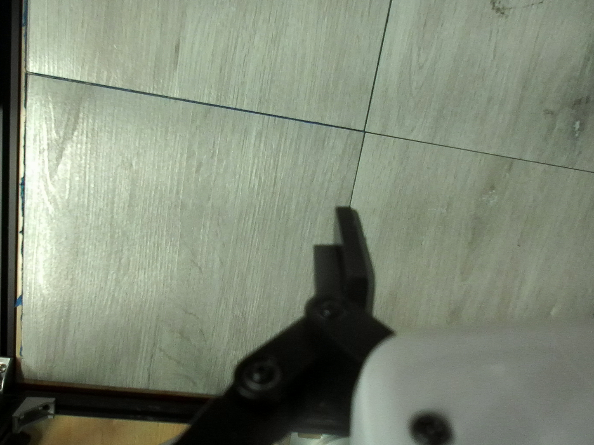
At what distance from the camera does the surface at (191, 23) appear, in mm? 389 mm
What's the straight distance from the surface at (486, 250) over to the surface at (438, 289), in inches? 2.6 in
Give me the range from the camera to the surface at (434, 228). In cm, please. 45.9 cm
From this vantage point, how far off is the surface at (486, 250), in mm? 470 mm
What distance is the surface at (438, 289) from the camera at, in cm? 47.8 cm
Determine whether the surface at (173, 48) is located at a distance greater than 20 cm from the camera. yes
